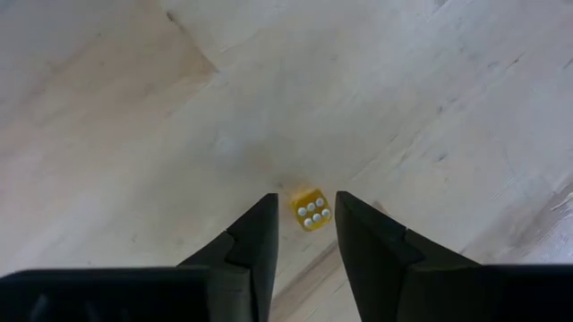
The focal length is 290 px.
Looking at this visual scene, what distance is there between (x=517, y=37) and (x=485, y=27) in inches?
0.63

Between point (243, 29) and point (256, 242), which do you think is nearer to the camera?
point (256, 242)

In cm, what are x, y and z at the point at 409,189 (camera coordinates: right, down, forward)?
(5.6, 1.3, 13.0)

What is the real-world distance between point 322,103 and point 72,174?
0.364 feet

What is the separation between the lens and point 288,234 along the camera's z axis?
12.7cm

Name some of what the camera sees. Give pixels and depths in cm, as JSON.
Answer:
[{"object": "small yellow die", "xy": [309, 210], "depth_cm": 12.5}]

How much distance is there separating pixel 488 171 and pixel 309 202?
84mm

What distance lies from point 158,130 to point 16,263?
0.08 metres

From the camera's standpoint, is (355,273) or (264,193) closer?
(355,273)

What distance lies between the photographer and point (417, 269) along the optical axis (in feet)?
0.18

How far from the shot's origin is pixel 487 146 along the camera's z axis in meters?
0.13

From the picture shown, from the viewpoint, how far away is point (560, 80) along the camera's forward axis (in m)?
0.14

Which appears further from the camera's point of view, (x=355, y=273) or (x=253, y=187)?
(x=253, y=187)

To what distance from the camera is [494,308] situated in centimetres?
3.7

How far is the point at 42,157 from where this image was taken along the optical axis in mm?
121

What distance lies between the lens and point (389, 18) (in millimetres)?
130

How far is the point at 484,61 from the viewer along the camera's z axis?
133 mm

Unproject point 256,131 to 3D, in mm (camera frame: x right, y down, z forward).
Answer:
(-12, -12, 126)
